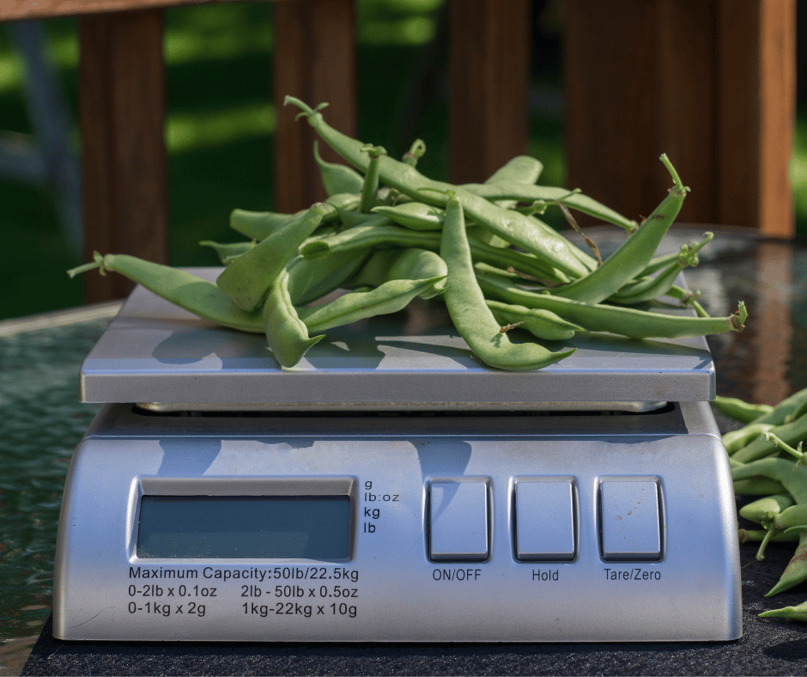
[request] Need to know if the digital kitchen scale near [393, 490] is further from the camera than the green bean near [470, 202]. (yes/no)
[reply] No.
[request] Looking at this photo, what's the depth of the lcd screen near [244, 527]?
[reply] About 44.3 centimetres.
[request] Range to the pile of green beans near [439, 262]?
[reply] About 48.7 centimetres.
[request] Which is closer: the point at [806, 324], the point at [428, 421]?
[reply] The point at [428, 421].
[request] Quick one: depth of the point at [477, 474]?
[reply] About 44.1 centimetres.
